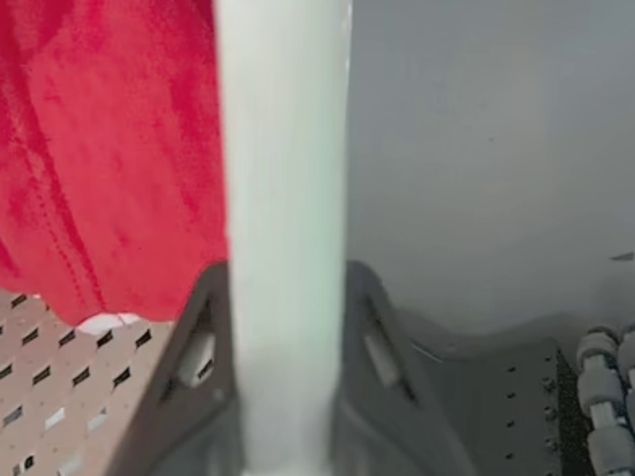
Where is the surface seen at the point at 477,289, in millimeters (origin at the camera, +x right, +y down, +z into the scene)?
(93, 30, 477)

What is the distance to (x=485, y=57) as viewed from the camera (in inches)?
16.47

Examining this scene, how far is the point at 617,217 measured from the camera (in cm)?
43.7

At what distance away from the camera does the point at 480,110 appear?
431 millimetres

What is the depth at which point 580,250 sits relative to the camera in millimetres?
451

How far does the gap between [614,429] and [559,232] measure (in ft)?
0.418

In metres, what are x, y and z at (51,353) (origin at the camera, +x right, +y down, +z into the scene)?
(-0.075, 0.032, 0.219)

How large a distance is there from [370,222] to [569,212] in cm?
11.1

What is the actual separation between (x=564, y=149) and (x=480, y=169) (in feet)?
0.147

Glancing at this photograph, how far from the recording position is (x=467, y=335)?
49.2 cm

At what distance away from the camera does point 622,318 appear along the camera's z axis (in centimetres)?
46.1

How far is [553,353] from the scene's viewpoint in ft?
1.487

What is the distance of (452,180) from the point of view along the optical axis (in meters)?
0.451

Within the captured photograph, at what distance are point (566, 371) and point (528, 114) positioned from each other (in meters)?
0.142

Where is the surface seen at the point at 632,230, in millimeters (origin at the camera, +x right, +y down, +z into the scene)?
(168, -4, 438)

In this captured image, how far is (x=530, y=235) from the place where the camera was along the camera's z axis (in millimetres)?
454
